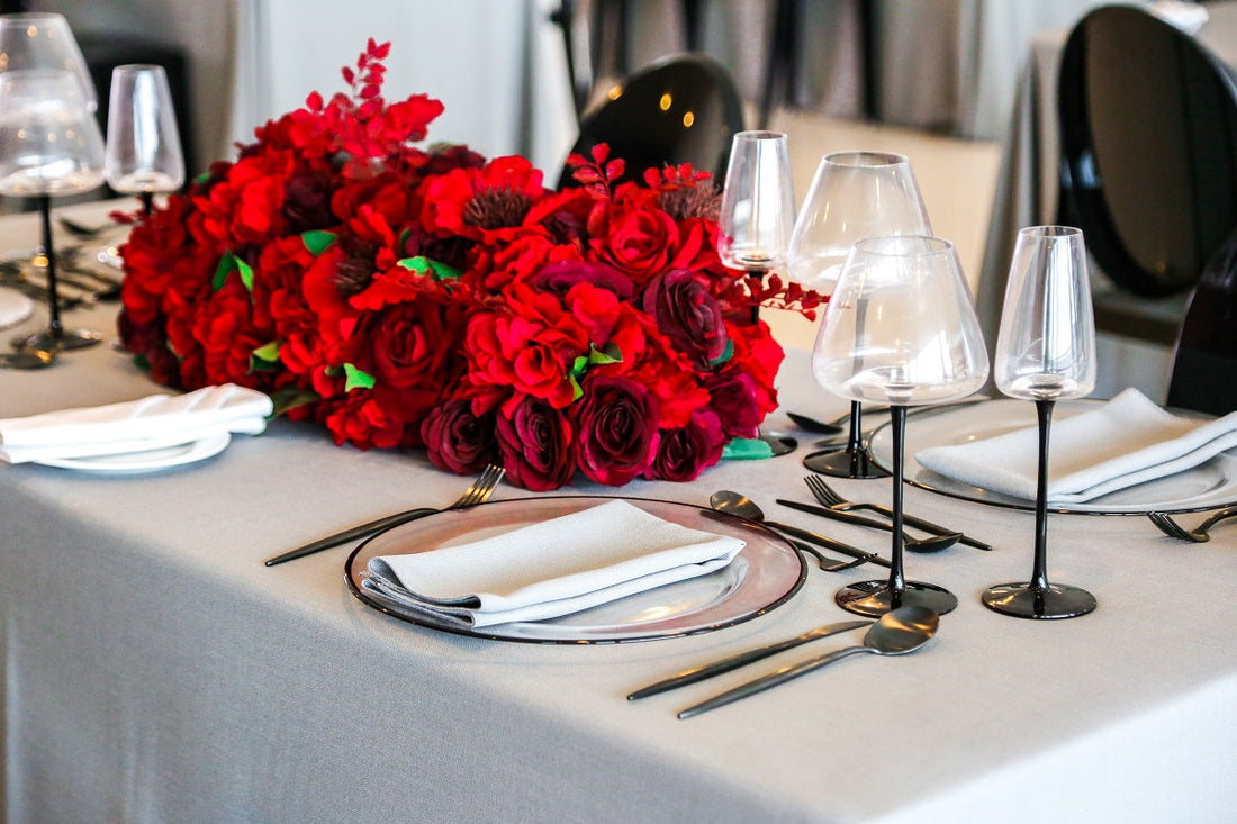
Out of the clear glass charger plate at (x=622, y=615) and the red flower arrangement, which one is the farther away?
red flower arrangement
Is the surface at (x=1066, y=445) farther from the camera than the white folded napkin at (x=548, y=567), or is it the other way around?
surface at (x=1066, y=445)
Need depth of the black glass stem at (x=1038, y=582) from the camera. In meters, please. Digits only.
1.57
Check whether the distance from the camera to the surface at (x=291, y=494) is below 2.9 m. Reply YES or NO.
YES
How far would I have to move to get from the black glass stem at (x=1038, y=582) to the red flower arrangement at (x=457, y=297) in a straight line? In meters, please. Digits only.
0.53
